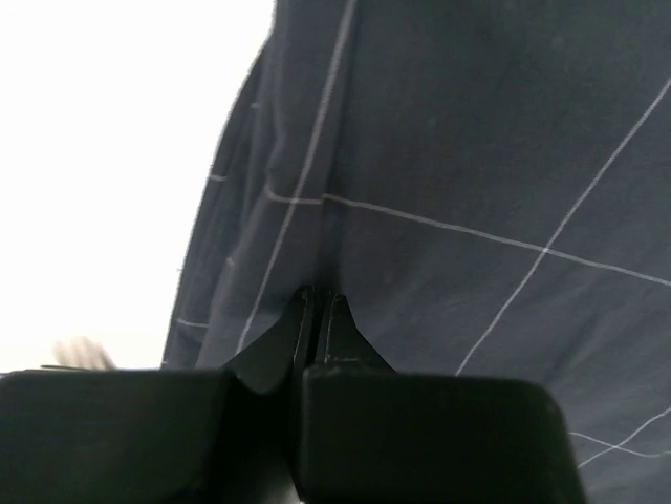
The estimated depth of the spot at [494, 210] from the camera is 13 cm.
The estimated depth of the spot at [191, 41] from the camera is 10 cm.
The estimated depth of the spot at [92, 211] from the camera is 13 cm.
